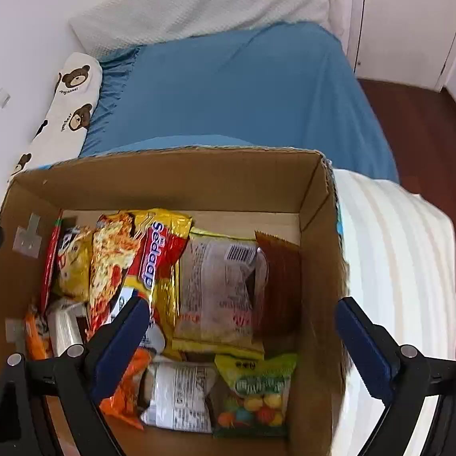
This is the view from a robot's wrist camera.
est. length of the brown packet located at column 277, row 288: 8.4 cm.
straight-line distance the candy bag located at column 252, row 403 to the striped sheet located at column 398, row 241: 23.1 cm.
Euclidean distance the cardboard box located at column 279, row 191 to the brown packet located at column 277, row 288: 8.2 cm.
lens-to-candy bag located at column 252, row 403 distance: 17.3 cm.
